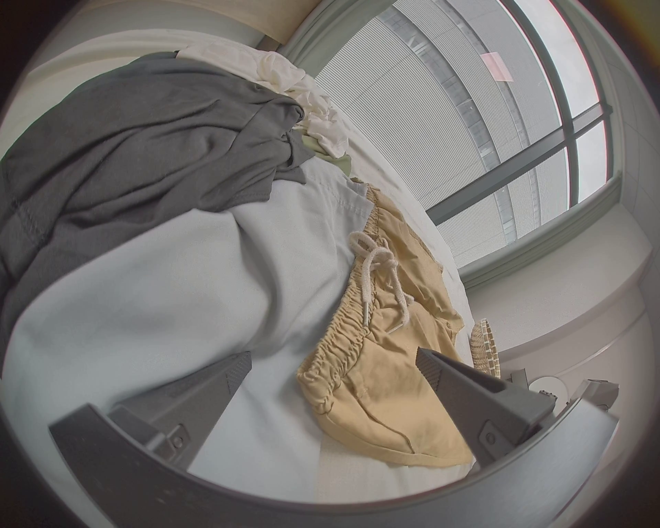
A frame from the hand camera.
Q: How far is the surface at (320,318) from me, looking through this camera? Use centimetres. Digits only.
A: 11.6
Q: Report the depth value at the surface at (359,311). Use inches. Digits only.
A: 5.2
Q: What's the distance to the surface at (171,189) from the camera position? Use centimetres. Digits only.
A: 5.7
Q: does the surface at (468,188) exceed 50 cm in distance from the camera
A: yes
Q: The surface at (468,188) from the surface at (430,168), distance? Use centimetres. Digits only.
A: 38.0
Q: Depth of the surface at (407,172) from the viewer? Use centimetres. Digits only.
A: 114.7
